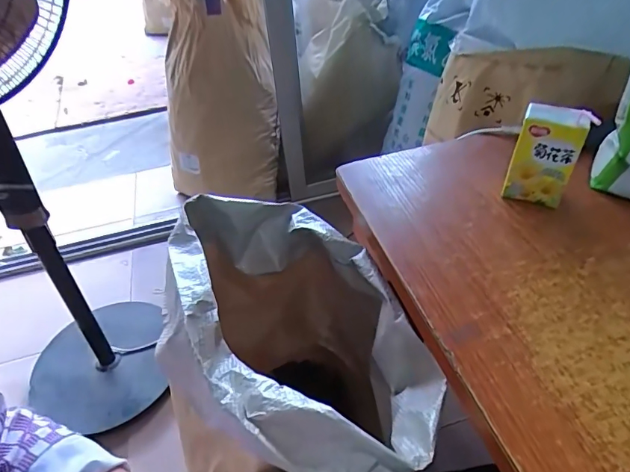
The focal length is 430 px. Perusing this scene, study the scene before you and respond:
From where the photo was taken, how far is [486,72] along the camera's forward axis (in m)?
0.73

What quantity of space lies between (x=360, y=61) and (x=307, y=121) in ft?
0.80

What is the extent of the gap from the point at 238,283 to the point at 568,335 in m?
0.47

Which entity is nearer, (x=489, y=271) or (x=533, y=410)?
(x=533, y=410)

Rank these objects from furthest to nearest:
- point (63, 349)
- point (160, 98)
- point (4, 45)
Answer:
point (160, 98), point (63, 349), point (4, 45)

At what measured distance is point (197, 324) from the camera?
0.46 meters

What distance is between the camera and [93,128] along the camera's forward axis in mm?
1900

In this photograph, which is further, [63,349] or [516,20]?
[63,349]

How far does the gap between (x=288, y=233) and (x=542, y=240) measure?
1.051ft

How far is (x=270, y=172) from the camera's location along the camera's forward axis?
137.2 cm

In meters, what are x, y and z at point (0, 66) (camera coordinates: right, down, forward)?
(-0.429, -0.231, 0.588)

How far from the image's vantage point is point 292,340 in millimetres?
898

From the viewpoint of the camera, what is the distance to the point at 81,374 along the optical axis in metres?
1.04

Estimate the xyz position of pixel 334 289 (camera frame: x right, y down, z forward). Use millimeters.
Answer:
(32, 88, 710)

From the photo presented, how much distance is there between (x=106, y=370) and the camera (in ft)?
3.42

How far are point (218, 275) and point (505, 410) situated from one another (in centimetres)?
46.6

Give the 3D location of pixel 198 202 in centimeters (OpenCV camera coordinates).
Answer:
(-16.0, -4.6, 59.3)

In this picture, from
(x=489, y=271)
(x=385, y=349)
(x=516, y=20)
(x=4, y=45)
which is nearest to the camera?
(x=489, y=271)

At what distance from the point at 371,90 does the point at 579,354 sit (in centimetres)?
115.7

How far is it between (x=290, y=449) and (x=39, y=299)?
123.7cm

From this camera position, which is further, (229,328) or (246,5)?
(246,5)

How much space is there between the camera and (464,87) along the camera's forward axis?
76.7cm

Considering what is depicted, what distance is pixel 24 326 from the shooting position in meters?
1.35
